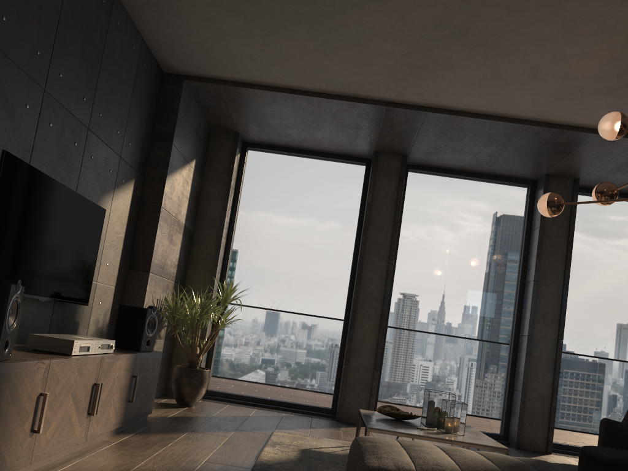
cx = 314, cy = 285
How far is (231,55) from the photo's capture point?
14.8ft

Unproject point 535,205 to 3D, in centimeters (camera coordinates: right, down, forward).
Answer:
(252, -91, 618)

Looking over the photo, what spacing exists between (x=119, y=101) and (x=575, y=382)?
5.42 meters

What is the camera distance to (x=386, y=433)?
139 inches

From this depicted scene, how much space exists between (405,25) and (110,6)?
2063 mm

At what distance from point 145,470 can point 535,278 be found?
15.0 ft

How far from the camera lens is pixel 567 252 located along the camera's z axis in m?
5.91

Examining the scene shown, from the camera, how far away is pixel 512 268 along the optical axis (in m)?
6.20

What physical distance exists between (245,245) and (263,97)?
5.91ft

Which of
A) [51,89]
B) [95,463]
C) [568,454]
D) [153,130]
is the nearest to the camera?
[95,463]

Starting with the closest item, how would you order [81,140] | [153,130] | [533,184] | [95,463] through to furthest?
[95,463] → [81,140] → [153,130] → [533,184]

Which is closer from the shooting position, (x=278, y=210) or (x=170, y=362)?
(x=170, y=362)

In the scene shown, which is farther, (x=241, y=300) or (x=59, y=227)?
(x=241, y=300)

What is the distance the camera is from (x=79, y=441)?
10.1 feet

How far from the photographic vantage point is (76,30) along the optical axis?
3.40 meters

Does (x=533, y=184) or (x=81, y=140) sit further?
(x=533, y=184)

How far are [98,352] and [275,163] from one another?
3.71 m

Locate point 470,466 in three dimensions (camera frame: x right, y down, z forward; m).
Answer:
(0.71, 0.82, 2.45)

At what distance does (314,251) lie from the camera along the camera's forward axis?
628 cm

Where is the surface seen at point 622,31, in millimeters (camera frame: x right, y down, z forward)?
(1971, -1619, 3458)

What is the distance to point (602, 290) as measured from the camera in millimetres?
6157

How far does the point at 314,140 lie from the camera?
6.04 meters

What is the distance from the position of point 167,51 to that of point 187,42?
287mm
